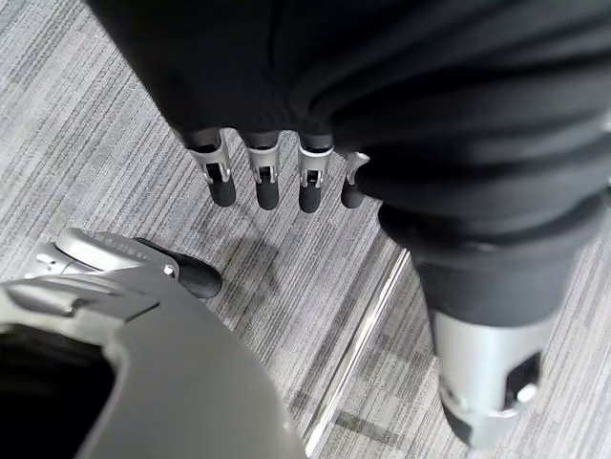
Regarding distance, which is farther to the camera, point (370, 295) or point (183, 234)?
point (370, 295)

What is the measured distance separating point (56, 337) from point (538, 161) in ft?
0.70

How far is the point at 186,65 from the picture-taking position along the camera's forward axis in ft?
0.41

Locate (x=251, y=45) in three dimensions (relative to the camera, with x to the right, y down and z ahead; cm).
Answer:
(-2.2, -7.2, 10.8)

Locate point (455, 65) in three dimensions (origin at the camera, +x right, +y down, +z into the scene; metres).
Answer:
(0.039, -0.049, 0.082)

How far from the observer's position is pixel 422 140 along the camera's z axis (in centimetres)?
9.7

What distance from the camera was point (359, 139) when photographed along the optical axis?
0.11 meters

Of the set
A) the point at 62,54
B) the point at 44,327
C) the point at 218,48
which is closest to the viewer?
the point at 218,48

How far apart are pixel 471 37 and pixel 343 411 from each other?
722mm

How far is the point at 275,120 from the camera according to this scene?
14.3cm

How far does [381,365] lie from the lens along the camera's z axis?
2.256ft

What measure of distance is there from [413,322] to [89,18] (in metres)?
0.87

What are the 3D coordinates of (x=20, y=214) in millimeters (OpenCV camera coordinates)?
(-500, -55, 510)

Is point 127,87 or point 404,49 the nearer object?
point 404,49

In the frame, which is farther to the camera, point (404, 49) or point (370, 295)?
point (370, 295)

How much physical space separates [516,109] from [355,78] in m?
0.05

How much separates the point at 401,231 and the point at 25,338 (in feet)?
0.61

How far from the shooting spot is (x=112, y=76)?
529 millimetres

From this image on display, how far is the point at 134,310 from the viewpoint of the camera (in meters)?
0.18

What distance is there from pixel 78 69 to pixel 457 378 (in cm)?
70.9

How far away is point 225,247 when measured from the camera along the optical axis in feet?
1.96

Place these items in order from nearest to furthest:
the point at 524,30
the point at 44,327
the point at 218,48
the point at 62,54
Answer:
the point at 524,30
the point at 218,48
the point at 44,327
the point at 62,54

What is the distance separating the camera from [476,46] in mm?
79
